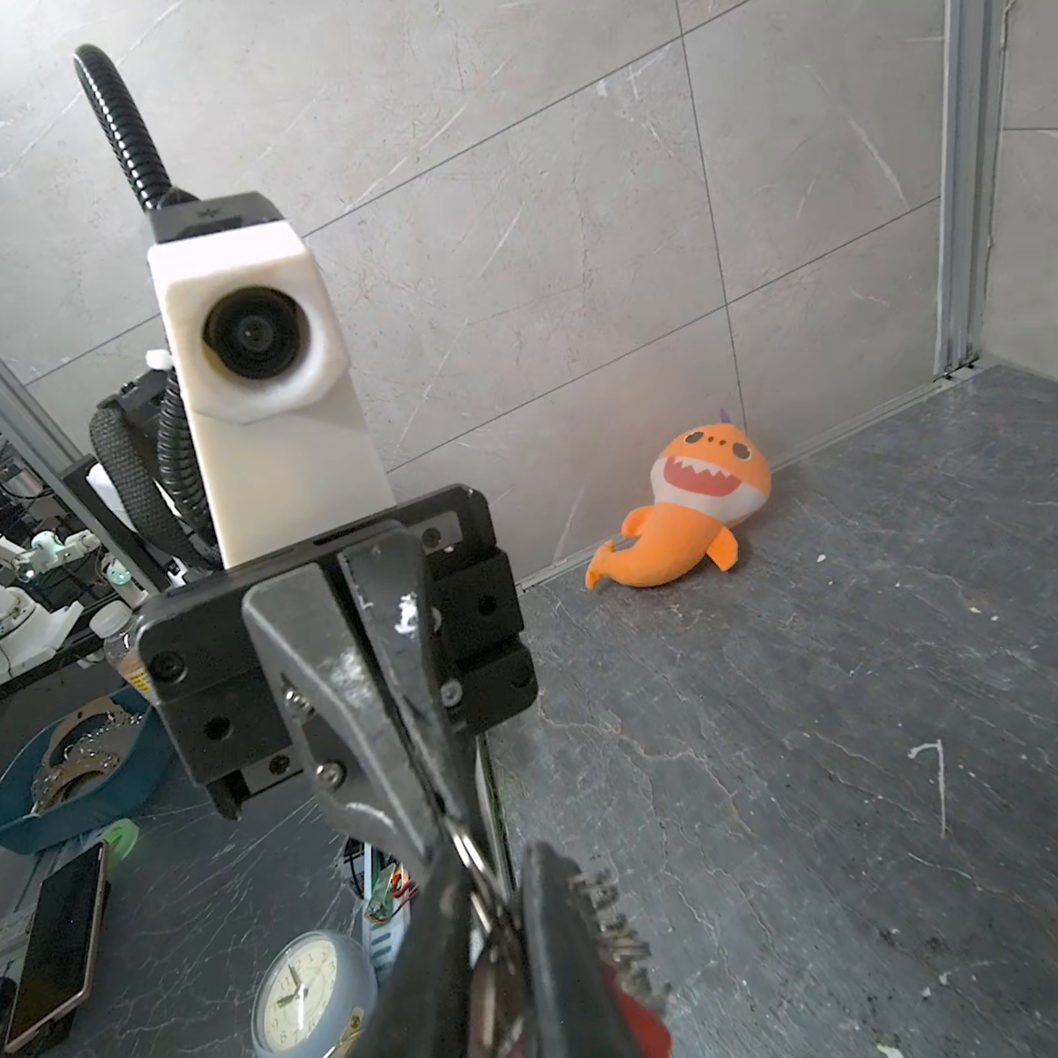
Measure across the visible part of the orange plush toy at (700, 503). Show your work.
Actual size ≈ 18.6 cm
Edge pixels: (647, 586), (745, 435)
Apparent size = √((745 − 647)² + (586 − 435)²) = 180 px
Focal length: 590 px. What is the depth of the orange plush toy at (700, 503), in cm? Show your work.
Distance from the camera = focal length × actual size / apparent size = 590 × 18.6 / 180 = 61.0 cm
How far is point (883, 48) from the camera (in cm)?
60.6
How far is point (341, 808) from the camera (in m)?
0.147
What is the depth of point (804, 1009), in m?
0.354
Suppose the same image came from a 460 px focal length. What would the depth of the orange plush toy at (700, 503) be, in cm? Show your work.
Distance from the camera = focal length × actual size / apparent size = 460 × 18.6 / 180 = 47.5 cm
